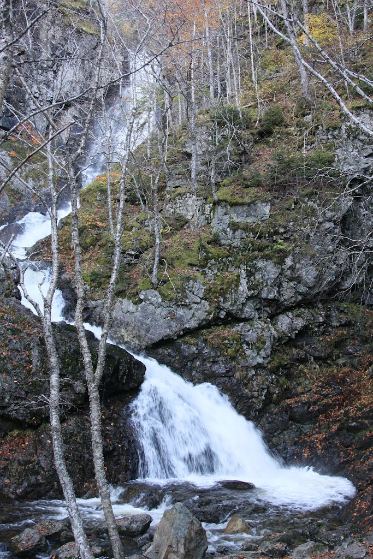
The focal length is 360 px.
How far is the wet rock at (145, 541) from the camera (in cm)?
549.2
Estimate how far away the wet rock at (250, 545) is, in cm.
532.0
